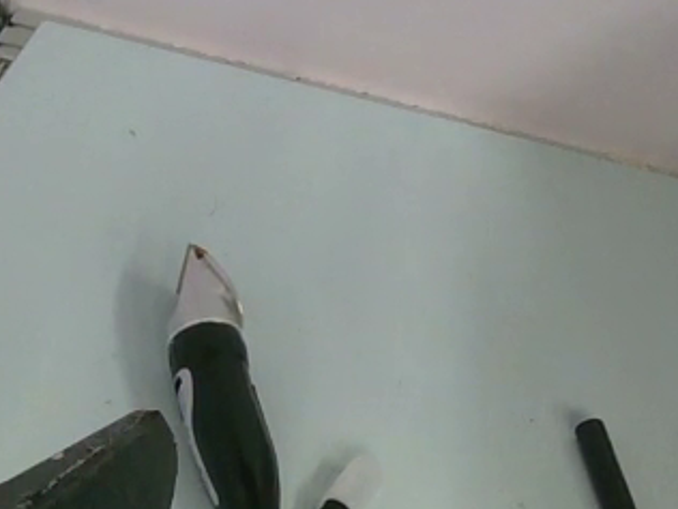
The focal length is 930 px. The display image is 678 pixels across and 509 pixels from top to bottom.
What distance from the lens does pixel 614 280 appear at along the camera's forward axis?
0.649m

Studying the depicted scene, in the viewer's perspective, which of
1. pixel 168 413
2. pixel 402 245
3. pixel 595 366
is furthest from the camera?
pixel 402 245

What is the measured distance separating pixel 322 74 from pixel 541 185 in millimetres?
199

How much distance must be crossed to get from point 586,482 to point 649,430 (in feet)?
0.218

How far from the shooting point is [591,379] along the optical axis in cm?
57.5

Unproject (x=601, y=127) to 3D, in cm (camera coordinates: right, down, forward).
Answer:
(22.2, -10.6, 76.5)

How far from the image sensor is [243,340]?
1.668 ft

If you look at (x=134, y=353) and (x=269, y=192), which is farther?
(x=269, y=192)

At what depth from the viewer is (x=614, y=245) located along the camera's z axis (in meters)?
0.679

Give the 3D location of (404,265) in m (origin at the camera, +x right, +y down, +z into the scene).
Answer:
(0.045, 0.008, 0.618)

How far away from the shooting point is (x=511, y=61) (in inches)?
28.99

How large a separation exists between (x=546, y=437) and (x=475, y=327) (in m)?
0.089

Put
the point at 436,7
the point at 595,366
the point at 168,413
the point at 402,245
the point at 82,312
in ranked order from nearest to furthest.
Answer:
the point at 168,413, the point at 82,312, the point at 595,366, the point at 402,245, the point at 436,7

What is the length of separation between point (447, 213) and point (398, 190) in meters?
0.040

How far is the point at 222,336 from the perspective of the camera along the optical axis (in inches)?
19.44

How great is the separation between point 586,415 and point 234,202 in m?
0.269

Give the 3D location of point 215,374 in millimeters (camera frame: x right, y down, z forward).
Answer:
(-61, 62, 477)

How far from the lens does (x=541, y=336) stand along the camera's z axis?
0.595 m

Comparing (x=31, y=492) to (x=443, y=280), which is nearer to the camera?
(x=31, y=492)

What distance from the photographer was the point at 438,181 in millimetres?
692

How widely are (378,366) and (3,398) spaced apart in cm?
20.4

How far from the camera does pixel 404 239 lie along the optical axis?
2.090 feet

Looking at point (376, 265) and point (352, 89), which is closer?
point (376, 265)
